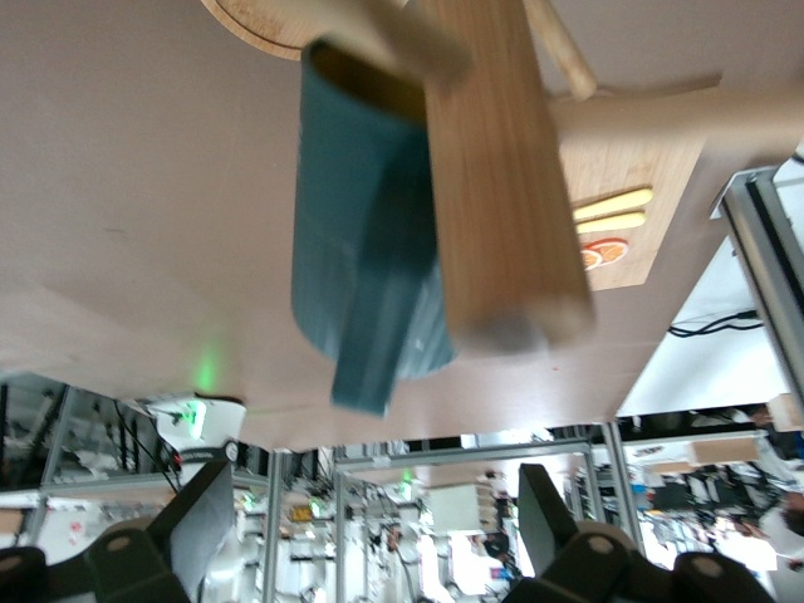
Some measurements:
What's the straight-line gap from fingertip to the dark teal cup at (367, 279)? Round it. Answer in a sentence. The distance from the fingertips to the dark teal cup at (367, 279) is 8 cm.
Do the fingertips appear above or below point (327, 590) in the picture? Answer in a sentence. The fingertips appear above point (327, 590) in the picture.
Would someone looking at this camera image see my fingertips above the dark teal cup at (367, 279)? No.
